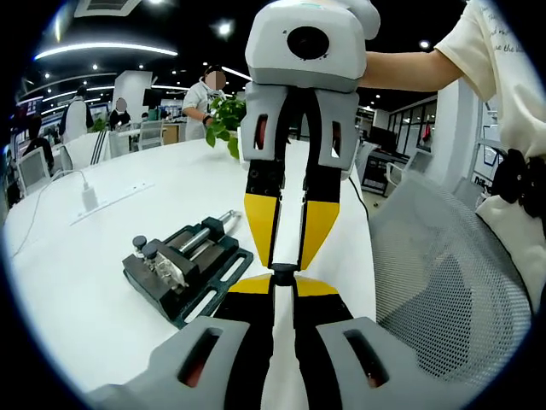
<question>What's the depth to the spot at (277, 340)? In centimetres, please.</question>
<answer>14.1 centimetres</answer>
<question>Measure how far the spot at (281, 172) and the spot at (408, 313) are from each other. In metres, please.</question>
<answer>0.238 metres</answer>
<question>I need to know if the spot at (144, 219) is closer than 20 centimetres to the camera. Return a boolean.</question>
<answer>false</answer>
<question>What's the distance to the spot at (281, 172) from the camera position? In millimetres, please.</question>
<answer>114 millimetres</answer>
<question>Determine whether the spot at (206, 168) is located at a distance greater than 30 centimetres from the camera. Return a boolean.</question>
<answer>true</answer>
